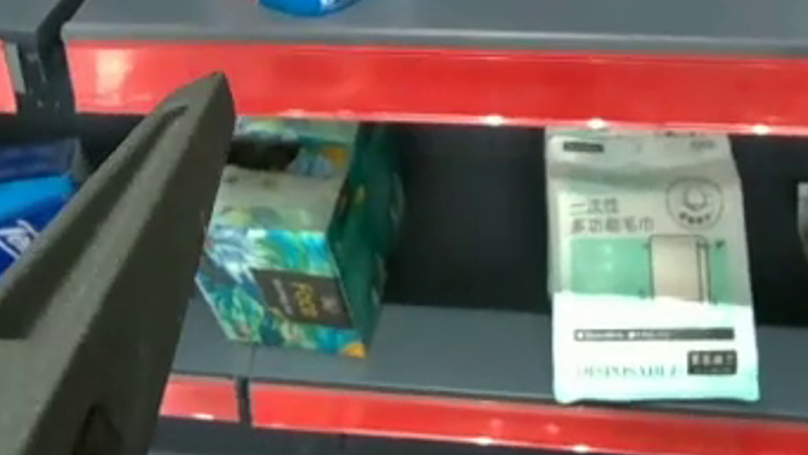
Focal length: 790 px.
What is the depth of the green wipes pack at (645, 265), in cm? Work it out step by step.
Physical size ≈ 17.3 cm
Opposite edges: (550, 269), (746, 262)
Size in pixels = √((746 - 550)² + (269 - 262)²) = 196 px
Depth = focal length · physical size / size in pixels = 790 · 17.3 / 196 = 69.7 cm
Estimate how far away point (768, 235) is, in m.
0.802
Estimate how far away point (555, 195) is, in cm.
70.5
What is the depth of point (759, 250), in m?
0.791
